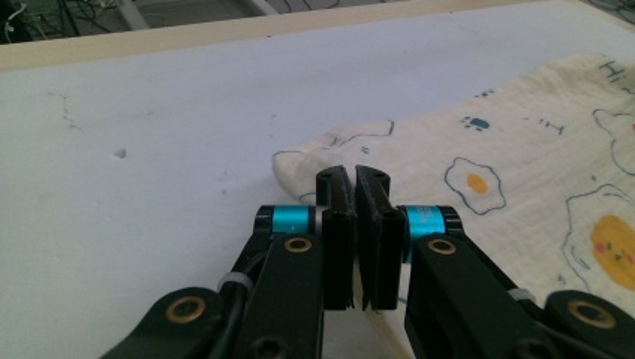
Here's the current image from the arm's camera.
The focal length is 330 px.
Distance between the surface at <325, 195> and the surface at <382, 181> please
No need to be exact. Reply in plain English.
Measured in 3D, the distance from the surface at <325, 195> to the surface at <382, 181> is 18 mm.
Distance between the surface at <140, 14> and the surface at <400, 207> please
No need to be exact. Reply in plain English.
Measured in 3D, the distance from the surface at <140, 14> to the surface at <400, 207> is 1697 mm.
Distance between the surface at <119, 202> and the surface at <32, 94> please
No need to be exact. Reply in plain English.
Measured in 3D, the distance from the surface at <119, 202> to the surface at <32, 94> is 103 mm.
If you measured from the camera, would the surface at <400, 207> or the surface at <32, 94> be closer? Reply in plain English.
Between the surface at <400, 207> and the surface at <32, 94>, the one that comes first in depth is the surface at <400, 207>.
